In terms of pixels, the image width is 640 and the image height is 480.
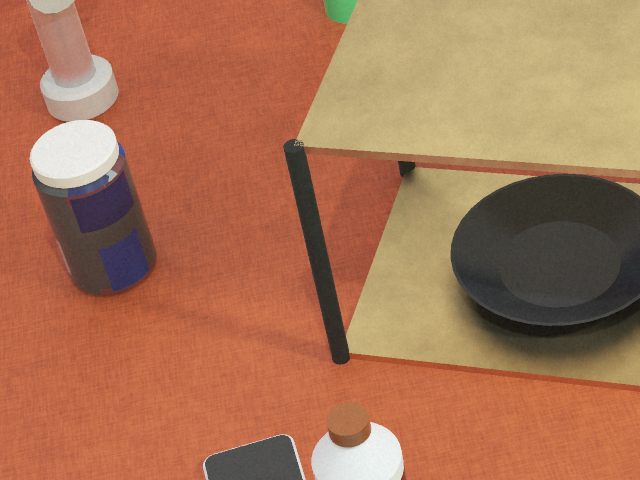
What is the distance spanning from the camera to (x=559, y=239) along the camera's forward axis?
1363 millimetres

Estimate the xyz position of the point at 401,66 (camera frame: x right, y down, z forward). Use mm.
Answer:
(62, -133, 1206)

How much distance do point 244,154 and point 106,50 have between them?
0.26 m

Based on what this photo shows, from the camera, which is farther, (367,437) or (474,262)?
(474,262)

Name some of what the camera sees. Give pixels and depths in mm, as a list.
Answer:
- plate (551, 250): 1355 mm

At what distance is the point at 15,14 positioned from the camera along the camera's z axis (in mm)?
1770

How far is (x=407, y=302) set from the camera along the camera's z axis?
52.90 inches

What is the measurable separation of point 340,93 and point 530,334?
26.6cm

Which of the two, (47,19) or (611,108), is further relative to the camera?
(47,19)

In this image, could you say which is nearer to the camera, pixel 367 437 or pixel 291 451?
pixel 367 437

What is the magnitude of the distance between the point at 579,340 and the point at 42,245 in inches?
20.40

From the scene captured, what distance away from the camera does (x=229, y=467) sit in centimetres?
124.5

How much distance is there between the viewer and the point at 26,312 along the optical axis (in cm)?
142.0

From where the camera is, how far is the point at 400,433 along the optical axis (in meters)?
1.25

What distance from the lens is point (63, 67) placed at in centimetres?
157.6

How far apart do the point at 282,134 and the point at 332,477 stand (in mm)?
521

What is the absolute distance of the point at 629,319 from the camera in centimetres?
129.0

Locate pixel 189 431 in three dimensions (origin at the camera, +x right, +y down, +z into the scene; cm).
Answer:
(-10.7, 15.7, 128.9)
